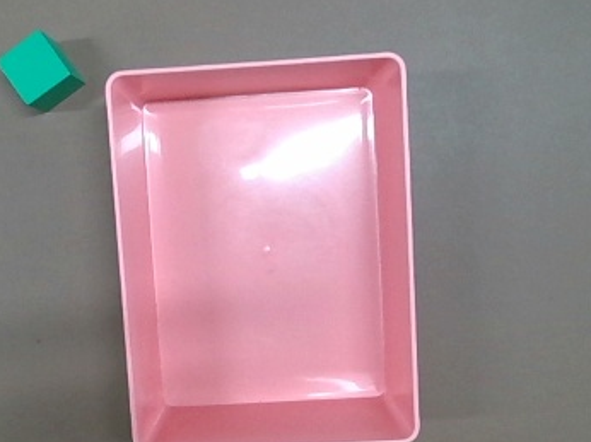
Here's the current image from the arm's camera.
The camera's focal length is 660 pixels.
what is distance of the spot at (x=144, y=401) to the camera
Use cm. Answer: About 58.1 centimetres.
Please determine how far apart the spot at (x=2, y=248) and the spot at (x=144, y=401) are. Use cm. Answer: About 21.1 centimetres.
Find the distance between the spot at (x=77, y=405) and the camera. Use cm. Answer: About 64.0 centimetres.
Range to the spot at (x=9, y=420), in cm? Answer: About 63.8 centimetres.
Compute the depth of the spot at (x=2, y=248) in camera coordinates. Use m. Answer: About 0.630 metres.
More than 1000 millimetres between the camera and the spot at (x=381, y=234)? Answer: No.
